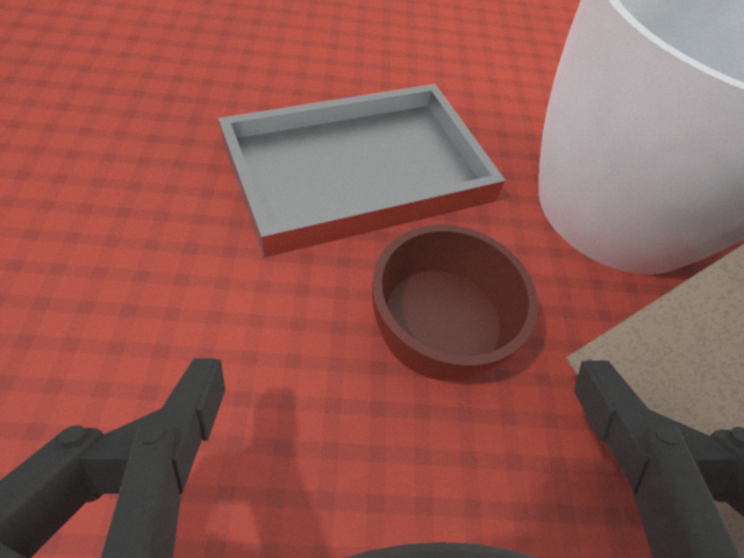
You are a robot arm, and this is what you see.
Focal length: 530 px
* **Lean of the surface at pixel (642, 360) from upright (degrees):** 44°
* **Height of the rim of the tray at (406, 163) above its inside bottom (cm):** 0.8 cm
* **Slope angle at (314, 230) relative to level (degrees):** 89°
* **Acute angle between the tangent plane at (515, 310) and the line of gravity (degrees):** 11°
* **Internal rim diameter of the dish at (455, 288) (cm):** 4.5 cm
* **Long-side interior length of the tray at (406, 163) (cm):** 8.9 cm
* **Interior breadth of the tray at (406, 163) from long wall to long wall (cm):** 5.5 cm
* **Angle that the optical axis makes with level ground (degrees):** 55°
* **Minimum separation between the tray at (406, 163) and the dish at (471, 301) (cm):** 1.9 cm
